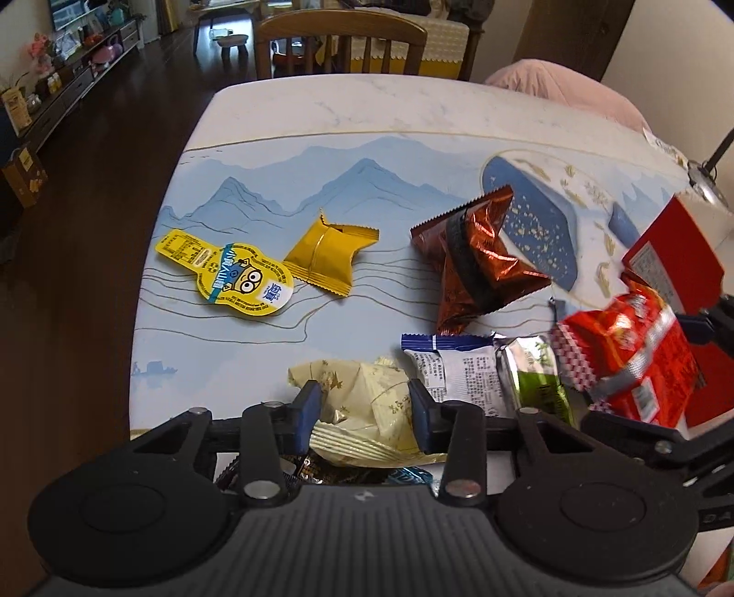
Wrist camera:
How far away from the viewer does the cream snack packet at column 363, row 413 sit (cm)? 14.4 centimetres.
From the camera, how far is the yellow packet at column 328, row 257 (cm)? 23.5 centimetres.
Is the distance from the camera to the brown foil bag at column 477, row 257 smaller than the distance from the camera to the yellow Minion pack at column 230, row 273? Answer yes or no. Yes.
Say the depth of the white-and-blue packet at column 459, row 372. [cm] 20.1 centimetres.
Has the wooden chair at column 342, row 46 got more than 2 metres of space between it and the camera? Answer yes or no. No.
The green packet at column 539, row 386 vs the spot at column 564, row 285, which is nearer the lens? The green packet at column 539, row 386.
